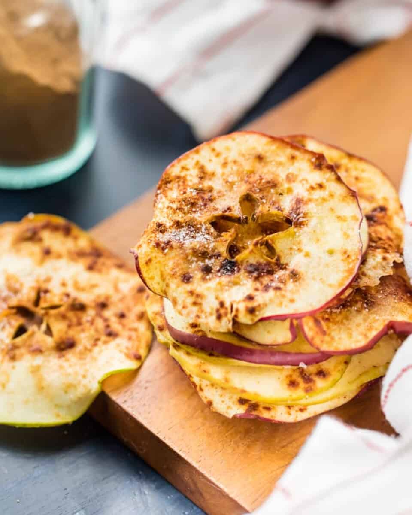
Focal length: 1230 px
| which nearer the apple chip at (x=249, y=232) or the point at (x=9, y=59) | The apple chip at (x=249, y=232). |
| camera range gap the point at (x=28, y=90) over the point at (x=287, y=227) | 9.9 centimeters. |
| measured distance the point at (x=287, y=227) to the apple chip at (x=249, y=232) | 1.2 centimeters. |
| range to the point at (x=235, y=210) | 37.5 centimeters. |
| straight-line distance the point at (x=235, y=210) to the point at (x=28, y=90) | 13.3 centimeters. |
